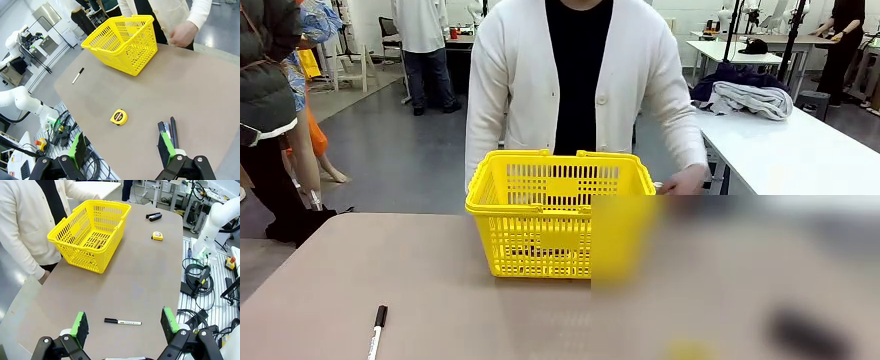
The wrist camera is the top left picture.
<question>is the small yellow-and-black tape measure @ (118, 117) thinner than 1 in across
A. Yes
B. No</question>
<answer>B</answer>
